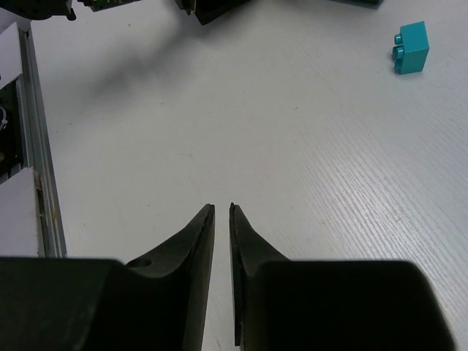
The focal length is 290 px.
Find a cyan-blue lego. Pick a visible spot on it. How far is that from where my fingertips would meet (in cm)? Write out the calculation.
Where the fingertips would meet: at (222, 211), depth ≈ 14.9 cm
Cyan-blue lego: at (412, 49), depth ≈ 25.5 cm
Forward = object depth - fingertip depth = 25.5 - 14.9 = 10.6 cm
Right of the fingertips ≈ 16.7 cm
Down from the fingertips ≈ -13.4 cm
Total distance = √(forward² + right² + down²) = √(10.6² + 16.7² + (-13.4)²) = 23.9 cm
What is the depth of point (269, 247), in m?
0.093
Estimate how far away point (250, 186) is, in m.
0.305
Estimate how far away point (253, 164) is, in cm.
31.2
